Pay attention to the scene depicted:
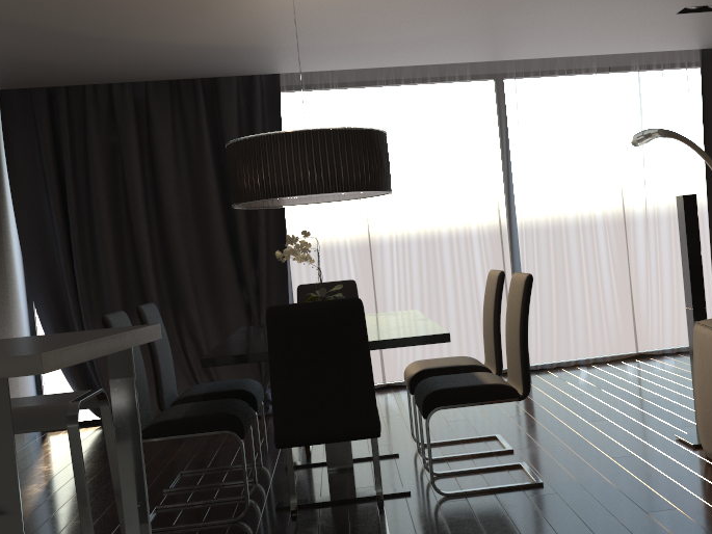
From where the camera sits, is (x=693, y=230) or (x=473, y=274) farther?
(x=473, y=274)

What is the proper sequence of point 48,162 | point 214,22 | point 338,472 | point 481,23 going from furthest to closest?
point 48,162, point 481,23, point 214,22, point 338,472

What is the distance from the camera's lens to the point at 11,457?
183cm

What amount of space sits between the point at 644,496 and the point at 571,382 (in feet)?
10.0

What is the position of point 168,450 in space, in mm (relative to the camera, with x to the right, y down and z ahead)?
(-1173, 1157, 5871)

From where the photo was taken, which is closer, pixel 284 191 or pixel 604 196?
pixel 284 191

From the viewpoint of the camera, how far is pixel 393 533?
3.66 m

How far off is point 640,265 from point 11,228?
499 centimetres

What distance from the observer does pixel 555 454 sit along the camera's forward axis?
4649 mm

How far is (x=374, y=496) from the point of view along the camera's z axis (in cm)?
421

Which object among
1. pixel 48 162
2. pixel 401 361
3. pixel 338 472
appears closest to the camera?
pixel 338 472

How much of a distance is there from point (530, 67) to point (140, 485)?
232 inches

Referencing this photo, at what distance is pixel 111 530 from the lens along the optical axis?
418 cm

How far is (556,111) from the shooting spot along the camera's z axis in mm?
7584

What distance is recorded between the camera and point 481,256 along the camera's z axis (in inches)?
292

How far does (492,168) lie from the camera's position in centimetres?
747

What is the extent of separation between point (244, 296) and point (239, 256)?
32 centimetres

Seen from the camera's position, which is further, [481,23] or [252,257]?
[252,257]

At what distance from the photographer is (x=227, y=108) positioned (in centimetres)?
700

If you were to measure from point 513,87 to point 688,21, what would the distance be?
1677 mm

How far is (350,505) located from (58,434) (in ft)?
11.5

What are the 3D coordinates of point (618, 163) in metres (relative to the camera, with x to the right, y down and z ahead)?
(2.23, -0.88, 7.60)

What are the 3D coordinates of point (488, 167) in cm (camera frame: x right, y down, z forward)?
(109, -82, 748)
